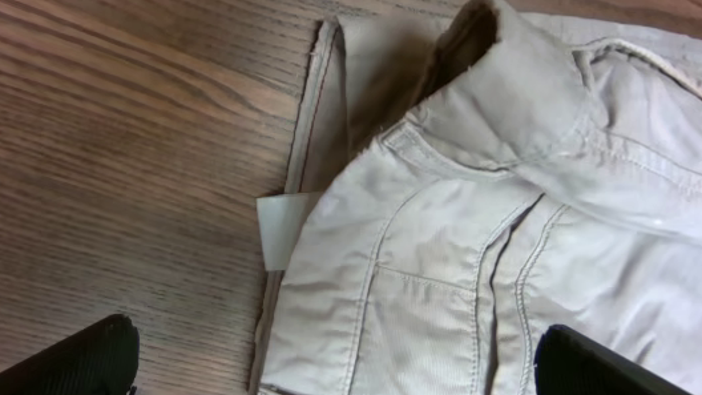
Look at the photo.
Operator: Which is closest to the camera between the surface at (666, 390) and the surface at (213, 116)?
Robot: The surface at (666, 390)
